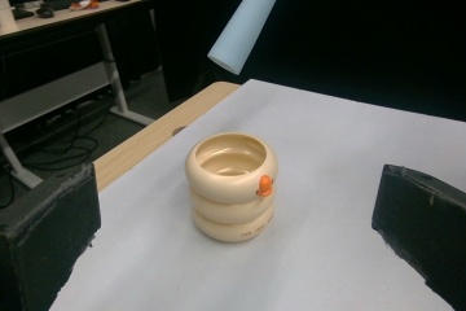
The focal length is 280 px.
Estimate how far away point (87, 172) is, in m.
0.076
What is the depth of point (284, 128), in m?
0.522
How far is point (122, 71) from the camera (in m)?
2.291
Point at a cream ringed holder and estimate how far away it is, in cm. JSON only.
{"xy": [232, 187], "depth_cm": 27.8}
